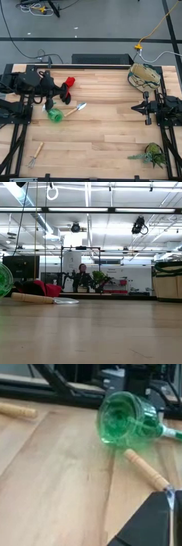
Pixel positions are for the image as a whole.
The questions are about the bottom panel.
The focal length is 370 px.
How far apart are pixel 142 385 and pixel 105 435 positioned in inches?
8.56

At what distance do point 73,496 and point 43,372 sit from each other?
1.207 ft

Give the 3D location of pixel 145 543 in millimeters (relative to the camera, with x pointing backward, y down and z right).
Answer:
(-71, 17, 11)

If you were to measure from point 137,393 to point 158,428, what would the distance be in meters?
0.189

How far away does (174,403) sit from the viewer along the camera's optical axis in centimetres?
78.9

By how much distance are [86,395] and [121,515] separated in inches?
15.98

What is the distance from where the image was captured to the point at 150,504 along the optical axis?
0.091 m

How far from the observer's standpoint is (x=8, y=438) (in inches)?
23.23

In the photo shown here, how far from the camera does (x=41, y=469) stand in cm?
50.8

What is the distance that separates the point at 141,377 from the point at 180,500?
2.158 feet

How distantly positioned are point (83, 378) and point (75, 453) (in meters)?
0.829

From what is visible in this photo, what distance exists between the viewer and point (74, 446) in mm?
582

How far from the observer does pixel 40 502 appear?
433 mm

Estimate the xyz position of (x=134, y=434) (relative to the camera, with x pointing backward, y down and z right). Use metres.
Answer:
(-0.549, -0.032, 0.067)

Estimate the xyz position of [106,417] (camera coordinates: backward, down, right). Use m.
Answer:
(-0.569, -0.059, 0.026)

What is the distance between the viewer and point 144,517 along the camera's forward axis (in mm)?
85

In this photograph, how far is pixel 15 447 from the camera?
22.11 inches

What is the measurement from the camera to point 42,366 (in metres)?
0.737
